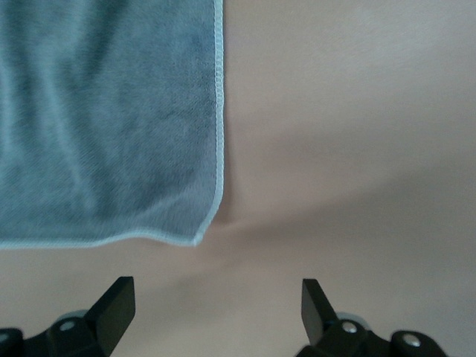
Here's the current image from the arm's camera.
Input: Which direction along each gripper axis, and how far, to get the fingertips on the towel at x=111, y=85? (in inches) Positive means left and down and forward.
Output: [+3.3, -4.9, +2.5]
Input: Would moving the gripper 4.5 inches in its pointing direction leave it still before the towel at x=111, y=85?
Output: Nope
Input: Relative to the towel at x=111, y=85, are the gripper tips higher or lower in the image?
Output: Lower
